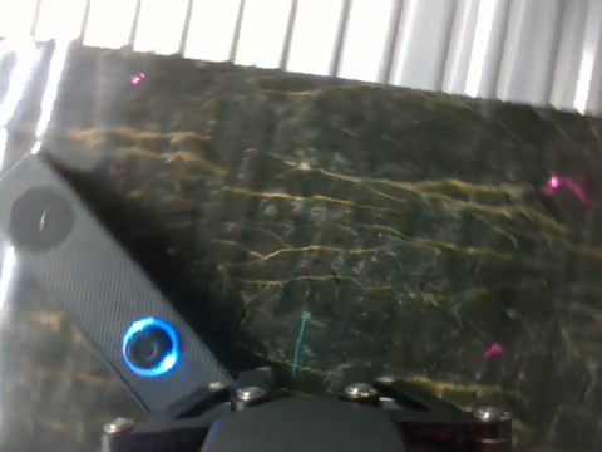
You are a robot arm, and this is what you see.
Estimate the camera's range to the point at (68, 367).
That's 0.427 m.
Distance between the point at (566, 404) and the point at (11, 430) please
Around 0.411 m, point to point.
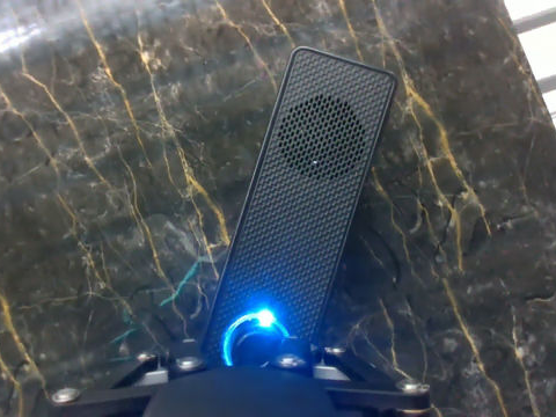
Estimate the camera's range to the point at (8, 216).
That's 0.320 m.
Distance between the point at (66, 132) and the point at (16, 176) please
Around 0.042 m, point to point.
